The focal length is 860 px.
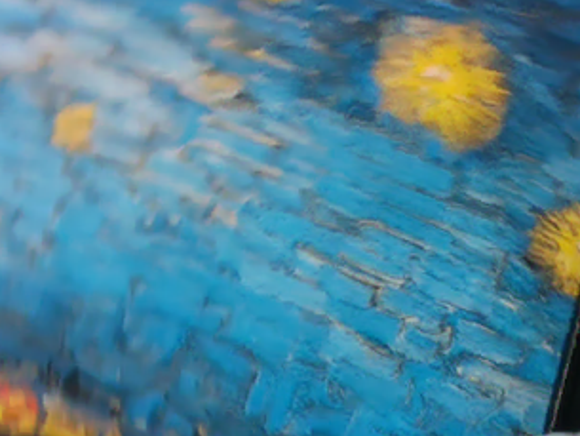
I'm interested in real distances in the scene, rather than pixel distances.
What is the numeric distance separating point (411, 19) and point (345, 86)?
44mm

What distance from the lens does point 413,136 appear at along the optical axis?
407 mm

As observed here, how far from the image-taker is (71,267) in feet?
1.376

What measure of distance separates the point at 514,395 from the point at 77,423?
0.211 m

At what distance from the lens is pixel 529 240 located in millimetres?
401

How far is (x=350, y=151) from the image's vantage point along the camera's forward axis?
0.410 m

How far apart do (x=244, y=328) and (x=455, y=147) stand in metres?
0.133

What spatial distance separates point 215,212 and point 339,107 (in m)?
0.077

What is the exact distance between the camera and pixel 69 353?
16.53 inches

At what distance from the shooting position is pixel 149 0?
41.8 cm

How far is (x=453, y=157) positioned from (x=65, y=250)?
0.625ft

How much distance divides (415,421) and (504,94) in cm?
16.2

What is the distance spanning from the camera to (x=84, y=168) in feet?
1.375

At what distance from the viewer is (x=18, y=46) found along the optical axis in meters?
0.422

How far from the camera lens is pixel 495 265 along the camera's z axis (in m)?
0.403

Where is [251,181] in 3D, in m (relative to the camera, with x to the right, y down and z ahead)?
(-0.018, -0.017, 0.413)

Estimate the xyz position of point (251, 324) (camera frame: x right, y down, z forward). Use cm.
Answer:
(-1.8, 5.1, 41.3)

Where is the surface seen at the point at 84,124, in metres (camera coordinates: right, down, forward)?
(-0.097, -0.044, 0.419)
